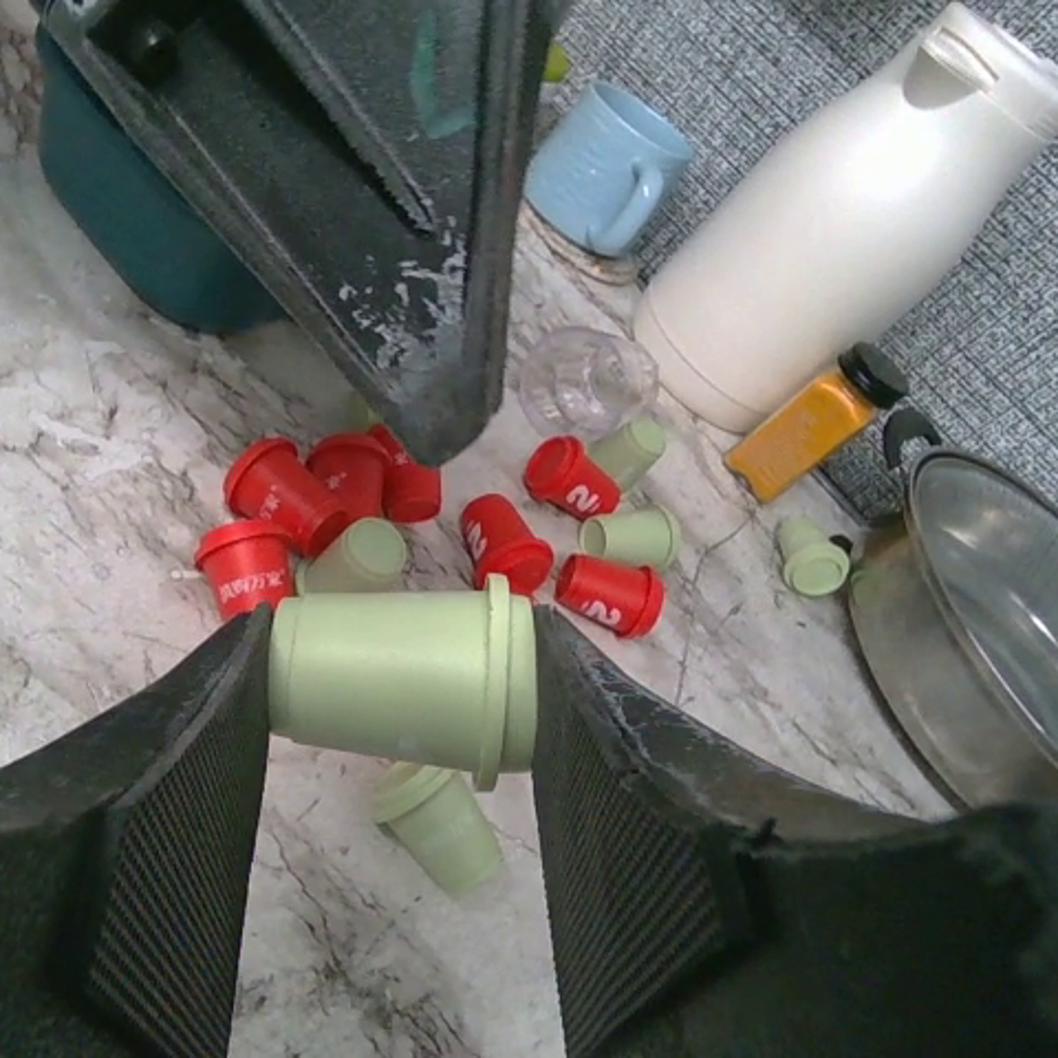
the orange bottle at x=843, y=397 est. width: 4.0 cm
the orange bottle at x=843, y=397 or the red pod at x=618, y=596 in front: the red pod
